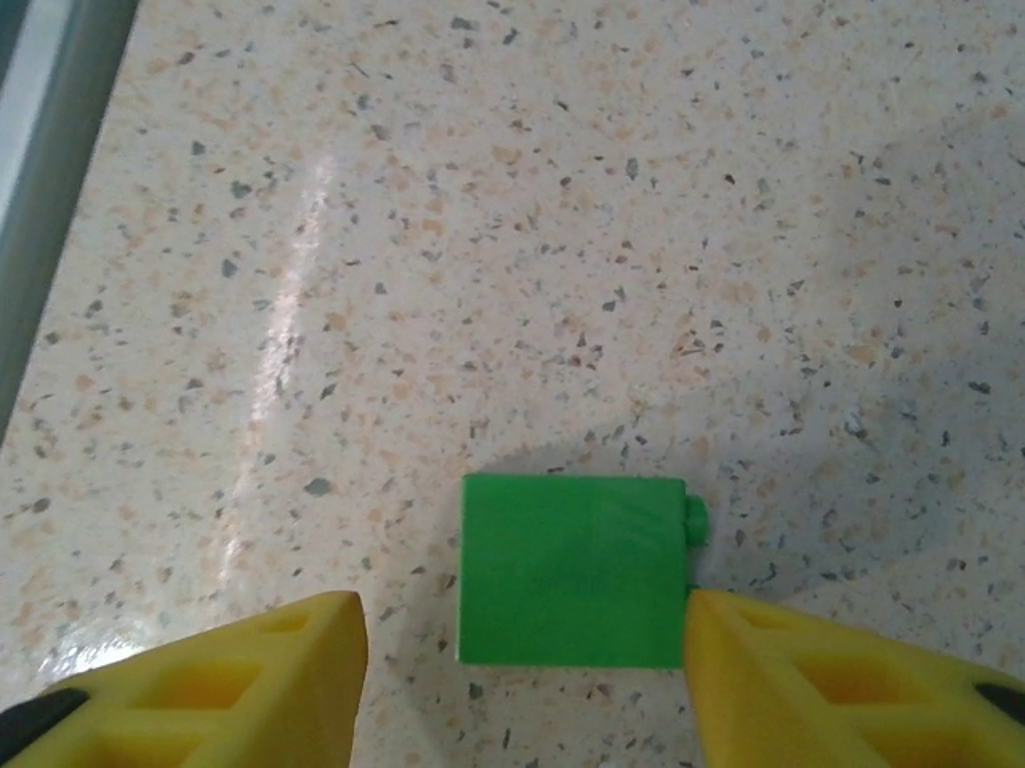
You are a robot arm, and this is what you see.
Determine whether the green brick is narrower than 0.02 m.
No.
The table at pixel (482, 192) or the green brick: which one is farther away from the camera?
The table.
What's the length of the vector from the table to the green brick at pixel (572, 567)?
0.074 m.
